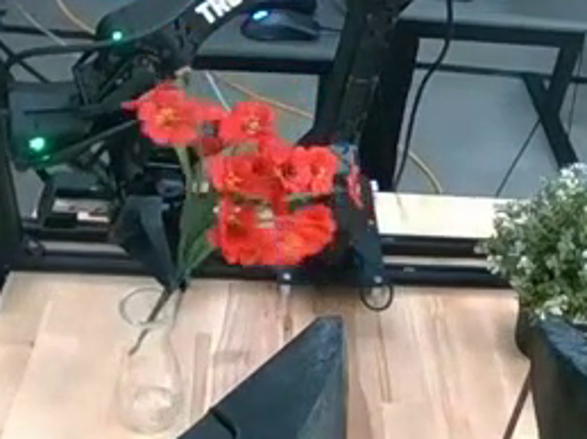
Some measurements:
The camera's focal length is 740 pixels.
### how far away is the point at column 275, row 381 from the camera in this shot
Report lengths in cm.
Approximately 8.3 centimeters

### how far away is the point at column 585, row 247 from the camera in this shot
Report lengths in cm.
Approximately 66.4 centimeters

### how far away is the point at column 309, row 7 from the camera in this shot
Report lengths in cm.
Approximately 126.0 centimeters

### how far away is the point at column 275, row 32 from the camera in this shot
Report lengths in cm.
Approximately 120.1 centimeters

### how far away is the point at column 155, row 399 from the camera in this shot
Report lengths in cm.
Approximately 72.9 centimeters

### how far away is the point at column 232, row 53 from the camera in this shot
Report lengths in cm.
Approximately 117.5 centimeters

